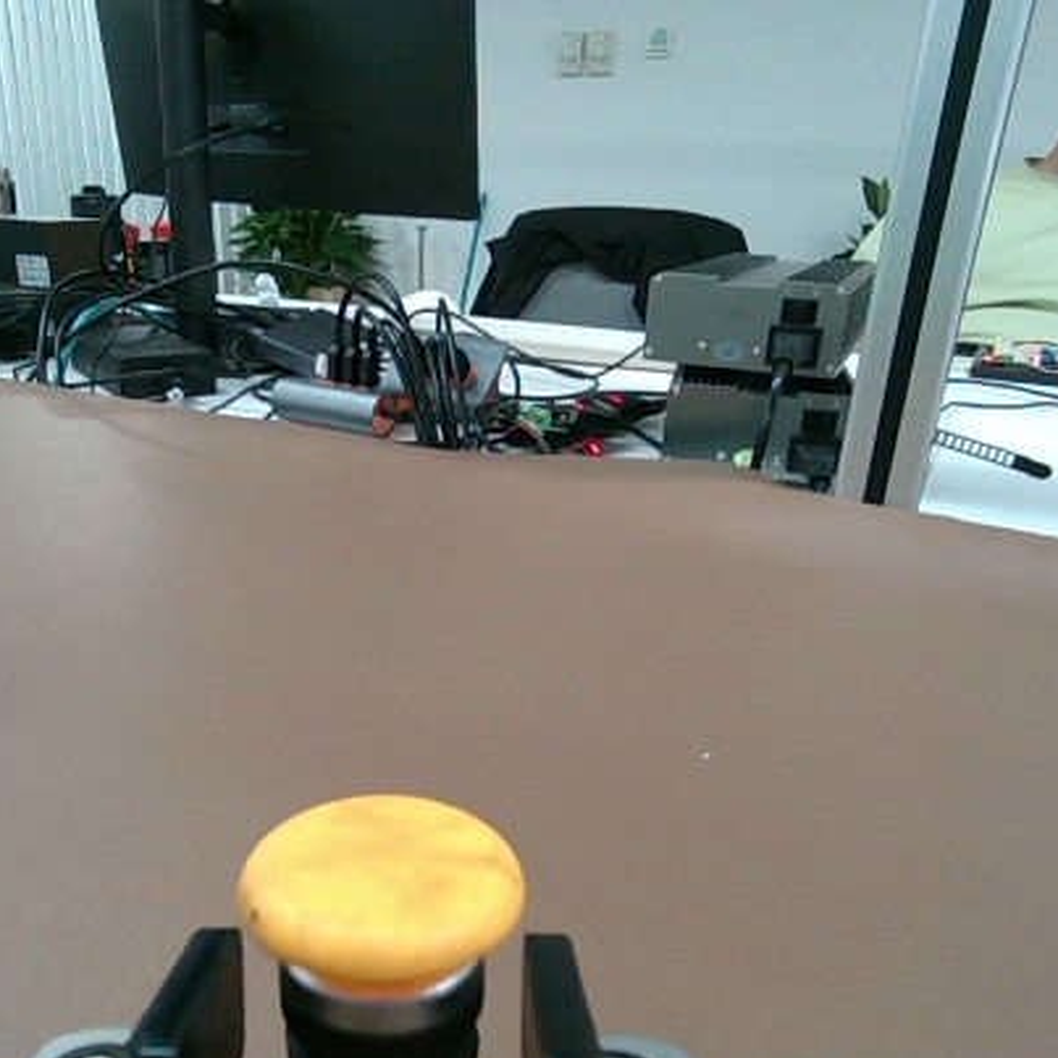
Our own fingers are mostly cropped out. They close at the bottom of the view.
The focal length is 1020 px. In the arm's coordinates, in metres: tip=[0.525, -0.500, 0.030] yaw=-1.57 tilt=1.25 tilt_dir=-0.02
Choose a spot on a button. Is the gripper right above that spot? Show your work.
Button: pixel (379, 893)
Going straight down, the gripper lands at: (380, 1025)
Error right in the image ≈ 0.000 m
Error up in the image ≈ -0.020 m (measured parallel to the ground, though from here the point appears above the landing spot)
Image right, in the arm's axes = (cos(yaw), sin(yaw)) = (cos(-1.57), sin(-1.57)) = (0.001, -1.000)
Image up, in the arm's axes = (-sin(yaw), cos(yaw)) = (1.000, 0.001)
Move = error right × image right + error up × image up = 0.000 × (0.001, -1.000) + (-0.020) × (1.000, 0.001) = (-0.020, 0.000) m
Target = tip + move = (0.525, -0.500) + (-0.020, 0.000) = (0.505, -0.500) m
Distance to move = √((-0.020)² + 0.000²) = 0.02000 m
Lined up (within 0.02 m)? 0.02000 ≥ 0.02, so no
